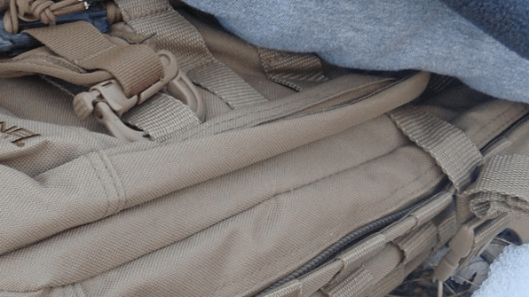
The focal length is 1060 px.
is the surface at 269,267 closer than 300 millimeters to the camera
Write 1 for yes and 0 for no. 0
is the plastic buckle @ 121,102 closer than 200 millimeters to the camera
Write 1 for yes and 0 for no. 0
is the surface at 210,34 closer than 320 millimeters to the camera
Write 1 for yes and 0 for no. 0
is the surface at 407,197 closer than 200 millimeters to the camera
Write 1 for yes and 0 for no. 0
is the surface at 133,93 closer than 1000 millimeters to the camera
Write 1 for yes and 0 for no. 1
